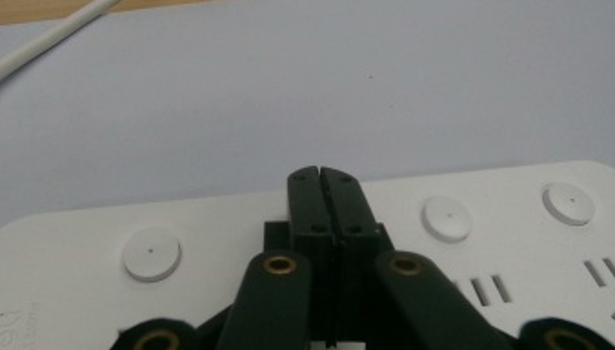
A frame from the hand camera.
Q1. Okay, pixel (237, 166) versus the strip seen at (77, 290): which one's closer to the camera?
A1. It looks like the strip seen at (77, 290) is nearer.

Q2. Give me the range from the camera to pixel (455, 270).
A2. That's 4.3in.

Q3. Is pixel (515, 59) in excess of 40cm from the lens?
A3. nope

